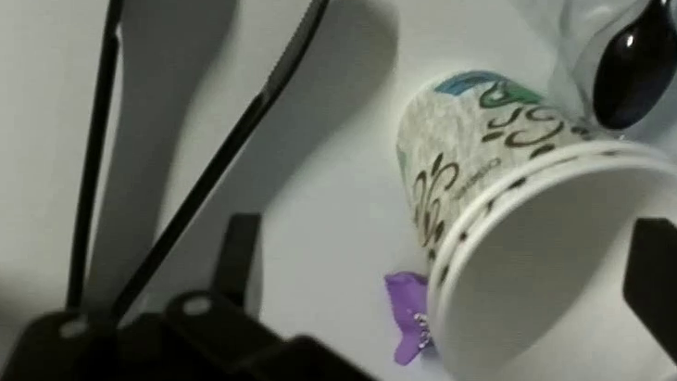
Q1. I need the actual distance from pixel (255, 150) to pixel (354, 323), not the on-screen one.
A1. About 10.9 centimeters

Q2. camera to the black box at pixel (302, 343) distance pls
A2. Can't see any black box

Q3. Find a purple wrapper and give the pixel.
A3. (407, 310)

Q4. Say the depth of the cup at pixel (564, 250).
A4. About 25.1 centimeters

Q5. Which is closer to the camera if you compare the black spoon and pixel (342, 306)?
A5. The black spoon

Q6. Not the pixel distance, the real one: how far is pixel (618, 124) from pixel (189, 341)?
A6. About 23.9 centimeters

